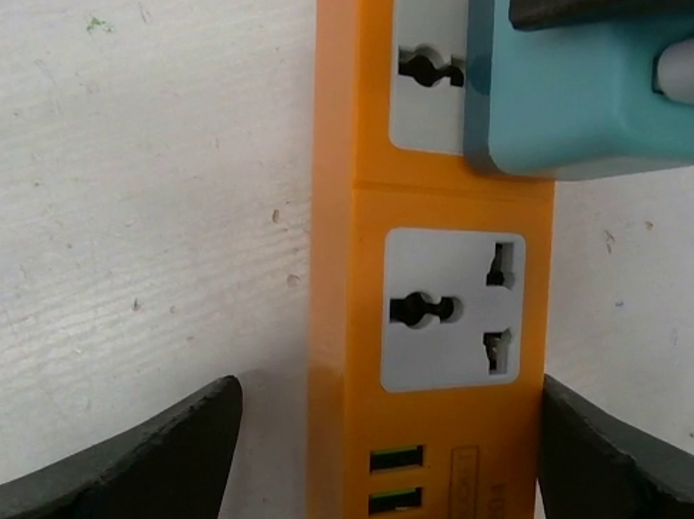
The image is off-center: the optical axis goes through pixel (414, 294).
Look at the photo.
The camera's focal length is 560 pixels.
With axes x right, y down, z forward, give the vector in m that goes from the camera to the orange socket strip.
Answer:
(0.002, 0.039, 0.120)
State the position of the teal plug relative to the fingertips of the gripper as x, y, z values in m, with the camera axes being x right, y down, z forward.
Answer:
(0.031, -0.053, -0.066)
